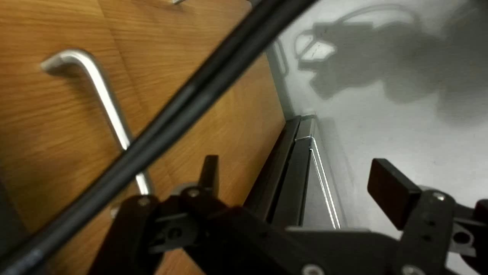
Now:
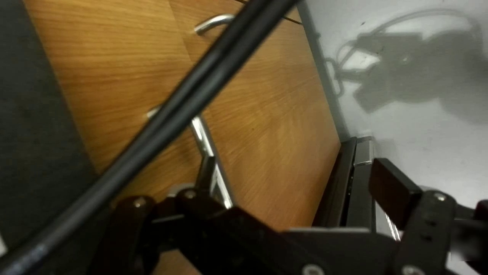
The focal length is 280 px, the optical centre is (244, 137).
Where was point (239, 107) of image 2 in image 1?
[169, 73]
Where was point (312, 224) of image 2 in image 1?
[250, 192]
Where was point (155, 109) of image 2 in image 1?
[51, 59]
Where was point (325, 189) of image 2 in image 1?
[266, 162]
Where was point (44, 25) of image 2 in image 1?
out of view
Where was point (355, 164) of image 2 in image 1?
[296, 139]
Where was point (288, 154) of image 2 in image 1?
[225, 125]
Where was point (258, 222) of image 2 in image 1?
on the gripper
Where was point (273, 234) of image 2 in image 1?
on the gripper
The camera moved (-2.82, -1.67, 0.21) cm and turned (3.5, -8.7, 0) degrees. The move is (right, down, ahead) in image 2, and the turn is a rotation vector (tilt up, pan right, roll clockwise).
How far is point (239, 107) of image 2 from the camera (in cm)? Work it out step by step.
In image 1: (169, 73)
Lens distortion: small
Corrected for the turn = (169, 73) rotated by (-3.5, 8.7, 0) degrees = (214, 92)
Disparity in x = 214 - 239 = -25 px
Pixels from centre = 214 - 244 = -30 px
Depth = (focal length * move right - pixels from centre * move ahead) / disparity = (280 * (-2.82) - (-30) * 0.21) / (-25) = (-789.6 - (-6.3)) / (-25) = -783.3 / (-25) = 31.3 cm
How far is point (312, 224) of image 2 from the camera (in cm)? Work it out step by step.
In image 1: (250, 192)
Lens distortion: small
Corrected for the turn = (250, 192) rotated by (-3.5, 8.7, 0) degrees = (293, 211)
Disparity in x = 293 - 312 = -19 px
Pixels from centre = 293 - 244 = 49 px
Depth = (focal length * move right - pixels from centre * move ahead) / disparity = (280 * (-2.82) - 49 * 0.21) / (-19) = (-789.6 - 10.29) / (-19) = -799.89 / (-19) = 42.1 cm
